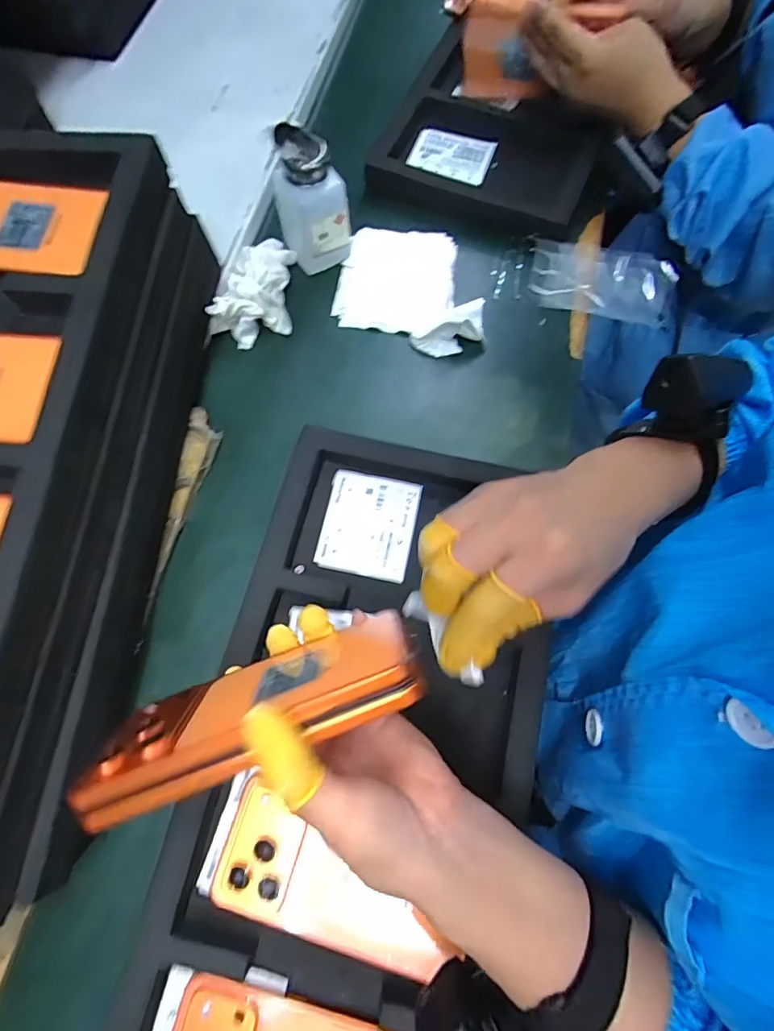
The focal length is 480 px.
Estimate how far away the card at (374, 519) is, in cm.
39.8
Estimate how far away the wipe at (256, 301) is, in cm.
46.0
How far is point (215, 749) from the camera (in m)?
0.229
